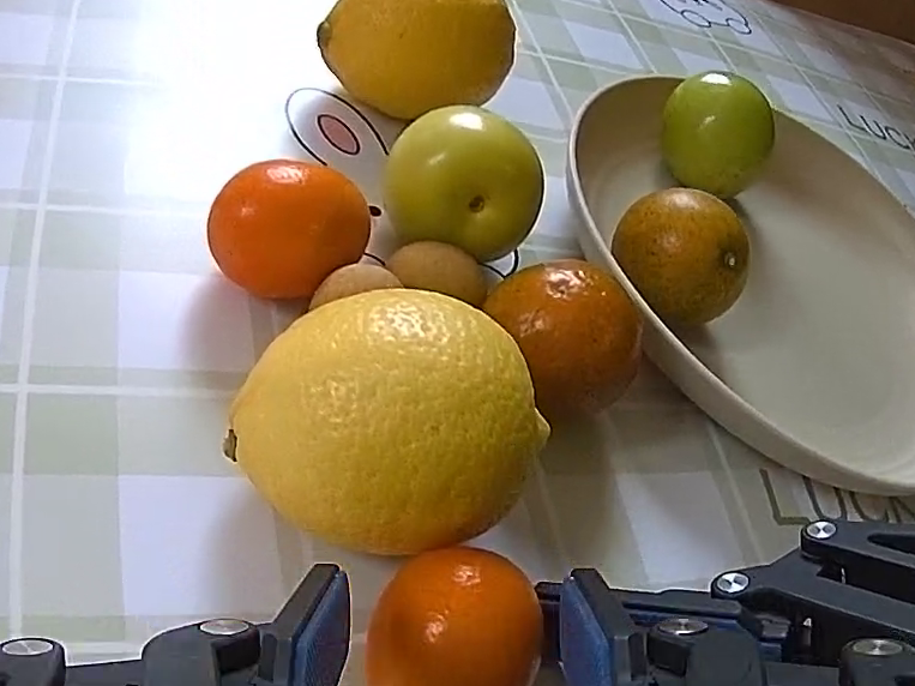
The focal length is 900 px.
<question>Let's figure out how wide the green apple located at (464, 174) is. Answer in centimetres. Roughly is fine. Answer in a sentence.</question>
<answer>Side to side, the width of the green apple located at (464, 174) is about 4cm.</answer>
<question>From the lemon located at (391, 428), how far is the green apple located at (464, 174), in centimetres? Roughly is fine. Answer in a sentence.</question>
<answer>In the real scene, the lemon located at (391, 428) and the green apple located at (464, 174) are separated by 10cm, point to point.</answer>
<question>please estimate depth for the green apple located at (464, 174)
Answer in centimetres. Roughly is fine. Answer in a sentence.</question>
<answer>From where the picture was taken, the green apple located at (464, 174) is about 24cm away.</answer>
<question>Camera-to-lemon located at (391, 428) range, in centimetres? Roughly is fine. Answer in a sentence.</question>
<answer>From where the picture was taken, the lemon located at (391, 428) is about 16cm away.</answer>
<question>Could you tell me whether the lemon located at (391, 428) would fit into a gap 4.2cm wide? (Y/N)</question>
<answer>N</answer>
